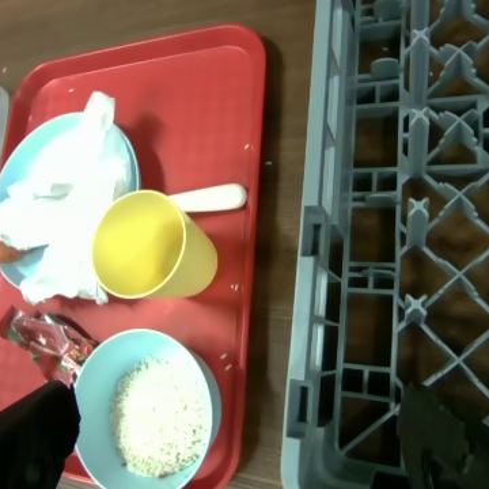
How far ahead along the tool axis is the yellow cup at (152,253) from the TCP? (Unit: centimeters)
25.2 centimeters.
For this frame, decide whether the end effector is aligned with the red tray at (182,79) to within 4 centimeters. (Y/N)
N.
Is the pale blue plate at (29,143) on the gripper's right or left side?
Left.
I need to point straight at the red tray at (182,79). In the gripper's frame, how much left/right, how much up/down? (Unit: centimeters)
Left 5.3 centimeters, up 3.9 centimeters.
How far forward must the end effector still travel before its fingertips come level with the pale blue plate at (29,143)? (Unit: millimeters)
389 millimeters.
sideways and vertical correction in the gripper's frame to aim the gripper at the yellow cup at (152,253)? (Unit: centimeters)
Left 6.9 centimeters, down 8.6 centimeters.
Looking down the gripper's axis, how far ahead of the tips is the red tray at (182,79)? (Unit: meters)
0.381 meters.
